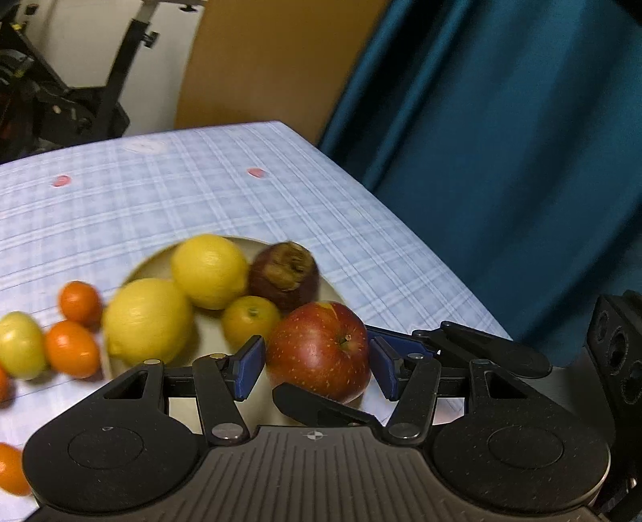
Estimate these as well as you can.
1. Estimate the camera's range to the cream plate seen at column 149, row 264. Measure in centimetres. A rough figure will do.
I'd estimate 20 cm.
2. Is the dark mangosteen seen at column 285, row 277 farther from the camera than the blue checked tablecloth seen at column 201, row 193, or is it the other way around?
It's the blue checked tablecloth.
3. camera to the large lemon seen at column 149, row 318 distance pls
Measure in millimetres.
Maybe 141 mm.
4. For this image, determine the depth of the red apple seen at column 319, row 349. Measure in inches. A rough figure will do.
It's roughly 5 in from the lens.
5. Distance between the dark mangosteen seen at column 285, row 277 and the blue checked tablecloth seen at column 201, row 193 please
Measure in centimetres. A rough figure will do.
Straight line: 17 cm.
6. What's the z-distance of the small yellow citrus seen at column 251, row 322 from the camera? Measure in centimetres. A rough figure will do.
Estimated at 17 cm.
